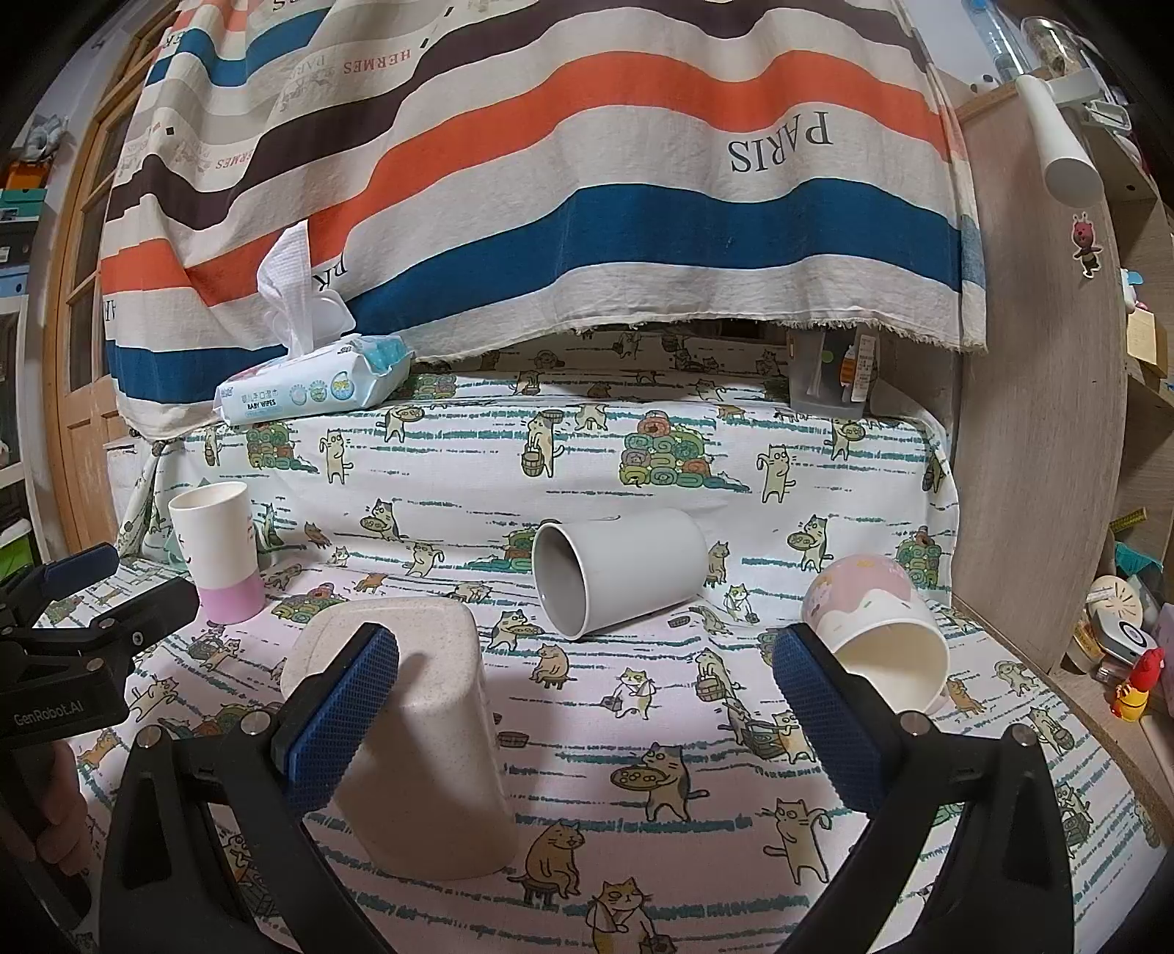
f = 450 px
**The white cup at (601,574) — how wide is it in reality? Spell it out.**
Seven centimetres

**What is the direct line distance between the cat-print cloth at (679,809) and the pink-and-white cup at (866,610)? Spell it out.**
Thirteen centimetres

**I need the length of the white cup at (601,574). Spell it out.**
Thirteen centimetres

